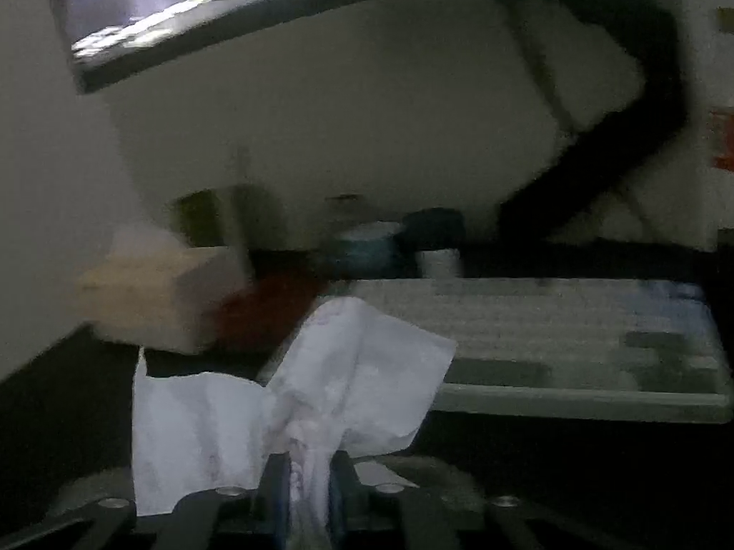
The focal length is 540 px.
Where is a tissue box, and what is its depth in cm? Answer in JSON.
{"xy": [161, 299], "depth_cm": 44.6}
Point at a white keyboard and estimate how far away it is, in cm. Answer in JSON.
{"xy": [542, 347], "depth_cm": 31.0}
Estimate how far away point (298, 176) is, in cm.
62.5
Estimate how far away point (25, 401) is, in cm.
45.2
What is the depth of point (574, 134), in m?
0.448
